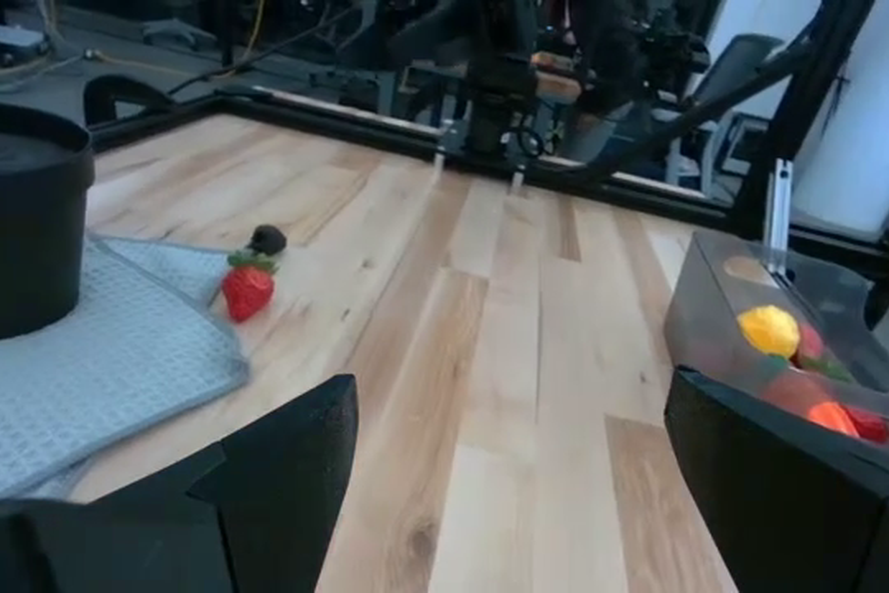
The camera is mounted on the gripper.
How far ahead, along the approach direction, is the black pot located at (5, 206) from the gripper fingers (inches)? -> ~6.1 in
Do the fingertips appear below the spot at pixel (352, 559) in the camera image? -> no
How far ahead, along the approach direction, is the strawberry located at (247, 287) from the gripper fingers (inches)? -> ~9.3 in
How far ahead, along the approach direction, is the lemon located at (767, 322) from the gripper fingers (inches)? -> ~10.7 in
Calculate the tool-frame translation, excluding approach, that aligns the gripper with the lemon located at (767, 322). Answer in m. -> right: 0.219 m, down: 0.094 m
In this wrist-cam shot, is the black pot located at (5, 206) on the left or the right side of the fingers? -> left
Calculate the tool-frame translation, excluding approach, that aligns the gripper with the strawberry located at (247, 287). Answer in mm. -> left: 152 mm, down: 56 mm
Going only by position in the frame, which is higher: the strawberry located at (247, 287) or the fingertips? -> the strawberry located at (247, 287)
